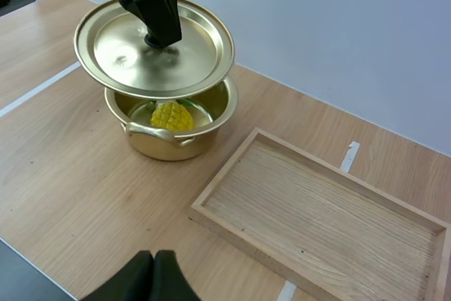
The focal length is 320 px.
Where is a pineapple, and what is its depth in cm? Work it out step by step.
Location: (171, 115)
Opposite edges: (151, 116), (191, 116)
Span in pixels = 191 - 151 = 40 px
True span ≈ 5.0 cm
Depth = focal length × true span / span in pixels = 320 × 5.0 / 40 = 40.0 cm
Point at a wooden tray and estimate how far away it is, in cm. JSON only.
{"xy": [320, 204], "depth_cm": 38.3}
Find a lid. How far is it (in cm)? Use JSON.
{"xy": [125, 53], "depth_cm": 32.6}
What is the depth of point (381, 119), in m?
0.48
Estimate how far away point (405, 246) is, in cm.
35.7
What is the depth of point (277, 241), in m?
0.35
